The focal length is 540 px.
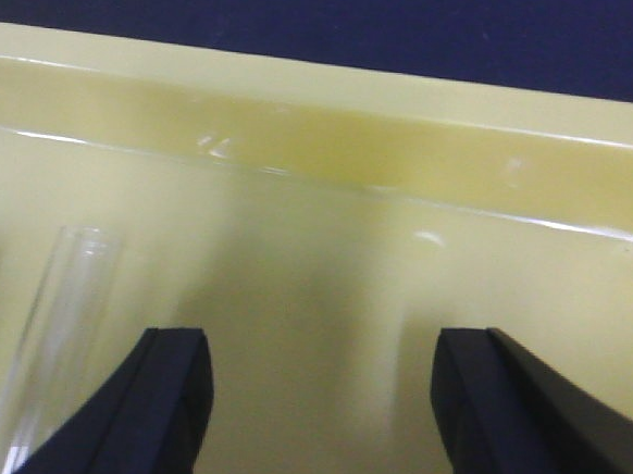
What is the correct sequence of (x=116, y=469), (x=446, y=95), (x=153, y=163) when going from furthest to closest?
(x=153, y=163) > (x=446, y=95) > (x=116, y=469)

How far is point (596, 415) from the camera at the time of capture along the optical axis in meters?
0.08

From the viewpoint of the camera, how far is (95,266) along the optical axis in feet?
0.60

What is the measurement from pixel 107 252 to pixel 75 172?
0.04 m

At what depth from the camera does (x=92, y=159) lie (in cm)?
19.7

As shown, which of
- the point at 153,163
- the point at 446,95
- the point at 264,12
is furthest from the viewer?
the point at 264,12

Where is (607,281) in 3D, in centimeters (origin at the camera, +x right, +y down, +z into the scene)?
(8.6, 1.3, 16.1)

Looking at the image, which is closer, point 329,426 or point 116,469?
point 116,469

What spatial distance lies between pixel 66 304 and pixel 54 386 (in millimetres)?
26

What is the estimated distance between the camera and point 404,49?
7.99 inches

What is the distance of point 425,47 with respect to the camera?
0.663 feet

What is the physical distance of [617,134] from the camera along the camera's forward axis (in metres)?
0.13

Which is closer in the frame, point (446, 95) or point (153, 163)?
point (446, 95)

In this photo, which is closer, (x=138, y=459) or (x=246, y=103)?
(x=138, y=459)

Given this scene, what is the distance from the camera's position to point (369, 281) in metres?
0.17

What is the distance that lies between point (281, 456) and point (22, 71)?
146mm

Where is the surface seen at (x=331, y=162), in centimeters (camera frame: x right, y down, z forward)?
(0.5, -2.4, 17.3)

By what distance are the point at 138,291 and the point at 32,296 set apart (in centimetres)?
3.6

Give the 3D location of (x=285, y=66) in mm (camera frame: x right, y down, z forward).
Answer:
(-9, -51, 159)

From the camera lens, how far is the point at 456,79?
19.6 centimetres

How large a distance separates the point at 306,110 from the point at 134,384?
0.305ft

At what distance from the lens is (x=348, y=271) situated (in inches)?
6.74

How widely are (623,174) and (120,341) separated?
0.505 ft
